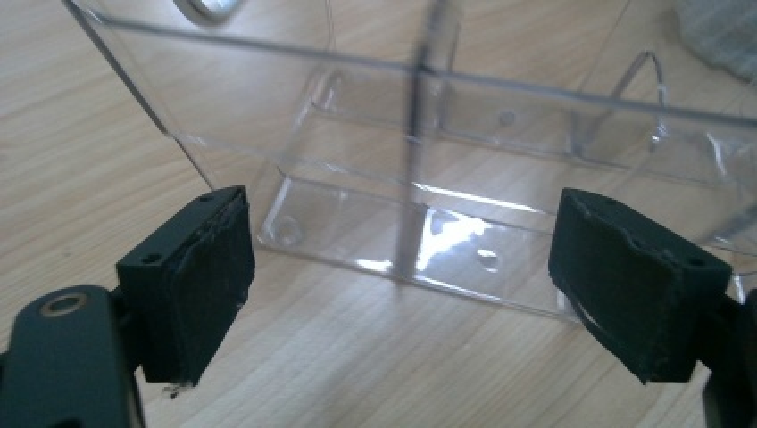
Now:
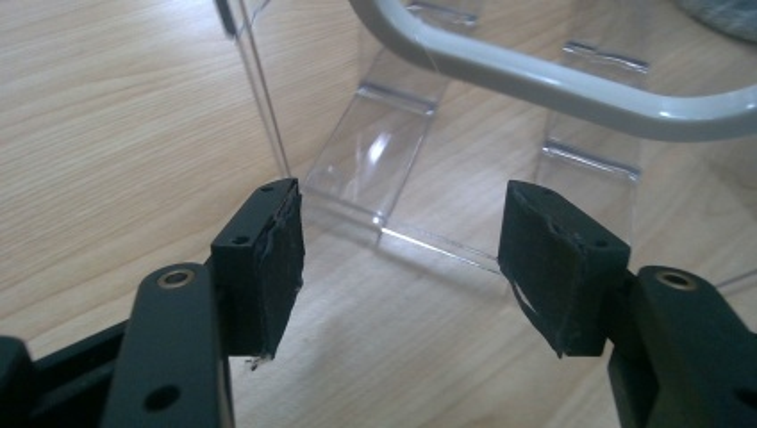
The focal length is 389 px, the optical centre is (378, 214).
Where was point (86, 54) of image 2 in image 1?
[147, 139]
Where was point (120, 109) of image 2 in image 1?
[182, 191]
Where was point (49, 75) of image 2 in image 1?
[117, 163]
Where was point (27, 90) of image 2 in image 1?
[101, 178]
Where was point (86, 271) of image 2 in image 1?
hidden
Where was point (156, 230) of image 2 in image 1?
hidden
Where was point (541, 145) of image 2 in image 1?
hidden
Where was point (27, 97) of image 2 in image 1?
[102, 185]
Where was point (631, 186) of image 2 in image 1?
hidden
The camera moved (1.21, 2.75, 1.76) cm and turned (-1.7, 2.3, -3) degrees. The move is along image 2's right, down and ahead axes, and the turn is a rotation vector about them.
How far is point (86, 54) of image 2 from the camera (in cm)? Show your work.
In image 1: (147, 139)
Lens distortion: small
With the camera's turn undone = (147, 139) rotated by (1.7, -2.3, 3) degrees = (128, 112)
Parallax in y = 112 − 54 = 58 px
Pixels from centre = 112 − 214 = -102 px
Depth = (focal length × move down − pixels from centre × move ahead) / parallax = (389 × 2.75 − (-102) × 1.76) / 58 = (1069.75 − (-179.52)) / 58 = 1249.27 / 58 = 21.5 cm
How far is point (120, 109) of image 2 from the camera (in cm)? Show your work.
In image 1: (182, 191)
Lens distortion: small
With the camera's turn undone = (182, 191) rotated by (1.7, -2.3, 3) degrees = (163, 168)
Parallax in y = 168 − 109 = 59 px
Pixels from centre = 168 − 214 = -46 px
Depth = (focal length × move down − pixels from centre × move ahead) / parallax = (389 × 2.75 − (-46) × 1.76) / 59 = (1069.75 − (-80.96)) / 59 = 1150.71 / 59 = 19.5 cm
